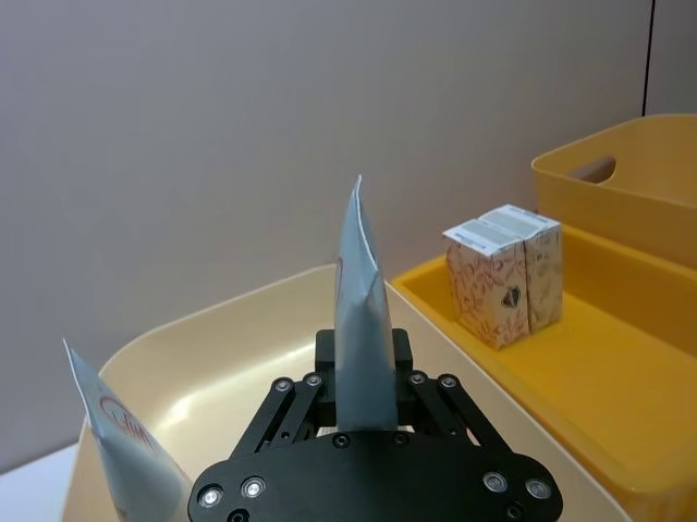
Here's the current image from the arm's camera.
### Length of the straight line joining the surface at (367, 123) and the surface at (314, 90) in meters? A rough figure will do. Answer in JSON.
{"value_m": 0.06}

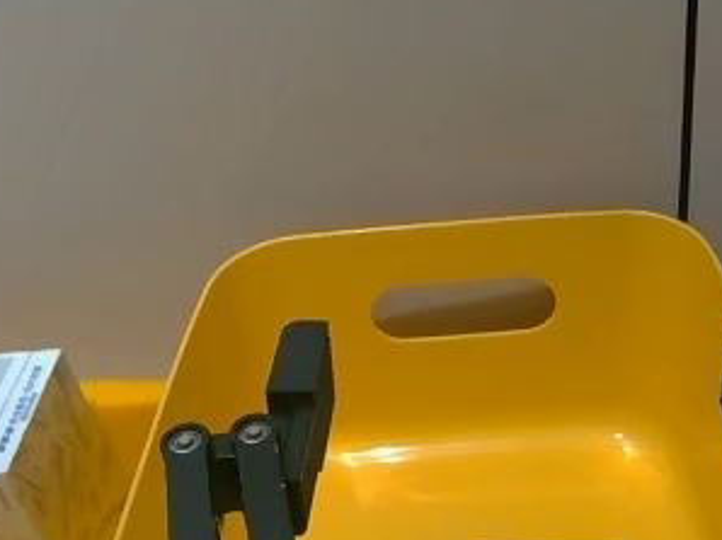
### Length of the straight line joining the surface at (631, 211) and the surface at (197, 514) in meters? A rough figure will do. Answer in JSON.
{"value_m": 0.29}

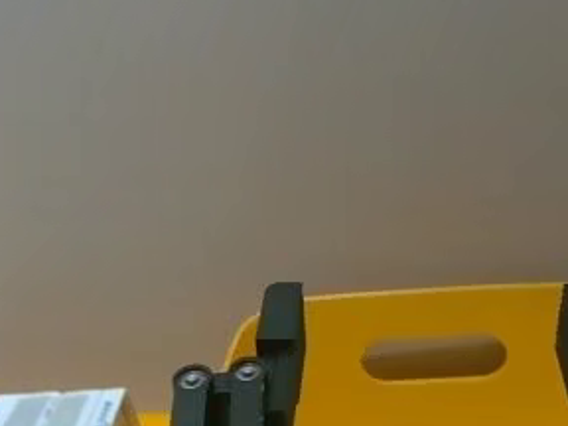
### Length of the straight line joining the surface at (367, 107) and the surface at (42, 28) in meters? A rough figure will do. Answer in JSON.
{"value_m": 0.16}

